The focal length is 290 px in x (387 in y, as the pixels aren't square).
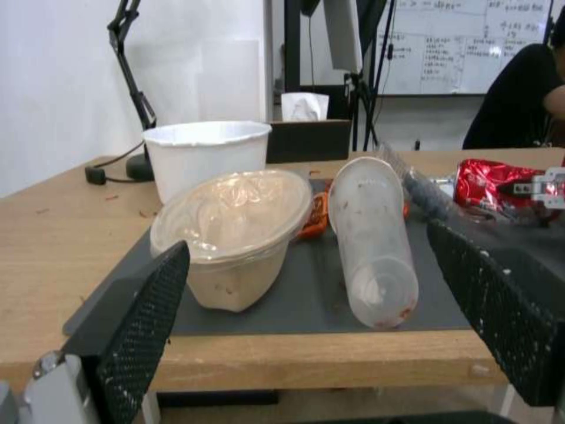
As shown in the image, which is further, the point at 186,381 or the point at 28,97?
the point at 28,97

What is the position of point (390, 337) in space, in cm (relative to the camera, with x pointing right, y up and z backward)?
(8.9, -7.5, -23.2)

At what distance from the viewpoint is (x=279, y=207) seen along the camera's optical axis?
33.1 centimetres

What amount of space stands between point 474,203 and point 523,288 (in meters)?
0.430

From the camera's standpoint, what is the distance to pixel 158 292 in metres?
0.092

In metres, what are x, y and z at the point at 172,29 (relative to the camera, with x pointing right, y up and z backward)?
(-0.287, 0.368, -0.751)

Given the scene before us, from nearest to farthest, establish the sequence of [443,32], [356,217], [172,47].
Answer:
[356,217]
[172,47]
[443,32]

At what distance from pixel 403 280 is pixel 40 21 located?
98.3 centimetres

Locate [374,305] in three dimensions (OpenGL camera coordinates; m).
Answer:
(0.074, -0.054, -0.229)

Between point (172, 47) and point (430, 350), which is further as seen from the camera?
point (172, 47)

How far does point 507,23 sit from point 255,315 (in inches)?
121.27

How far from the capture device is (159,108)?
800 mm

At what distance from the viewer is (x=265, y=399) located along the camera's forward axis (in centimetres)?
112.8

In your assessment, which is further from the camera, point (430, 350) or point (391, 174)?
point (391, 174)

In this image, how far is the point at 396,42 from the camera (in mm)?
2365

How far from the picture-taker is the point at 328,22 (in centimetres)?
149.3

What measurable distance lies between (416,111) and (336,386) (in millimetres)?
2926

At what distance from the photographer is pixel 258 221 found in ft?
1.100

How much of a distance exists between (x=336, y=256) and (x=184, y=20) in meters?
0.664

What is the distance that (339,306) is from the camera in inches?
10.48

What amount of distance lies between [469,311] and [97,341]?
0.109 metres

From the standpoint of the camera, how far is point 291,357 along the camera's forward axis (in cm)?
21.9

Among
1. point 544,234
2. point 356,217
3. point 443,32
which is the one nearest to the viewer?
point 356,217
